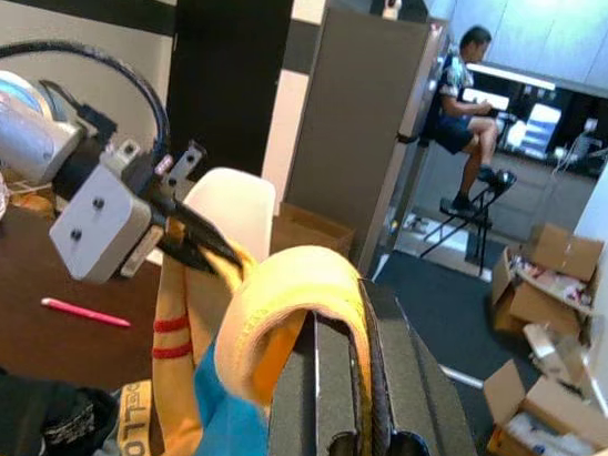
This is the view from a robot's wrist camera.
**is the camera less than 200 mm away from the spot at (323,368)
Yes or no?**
Yes

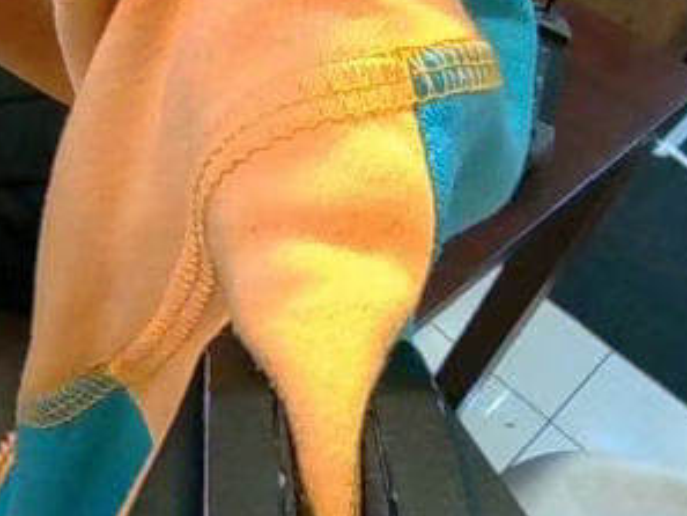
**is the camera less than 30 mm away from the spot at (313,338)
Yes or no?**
No

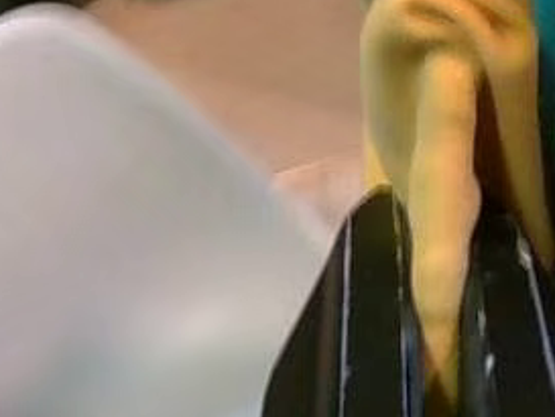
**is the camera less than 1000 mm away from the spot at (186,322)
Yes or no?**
Yes

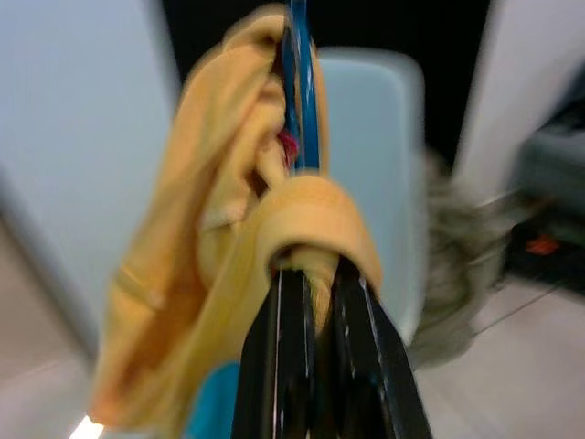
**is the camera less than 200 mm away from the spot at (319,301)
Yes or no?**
Yes

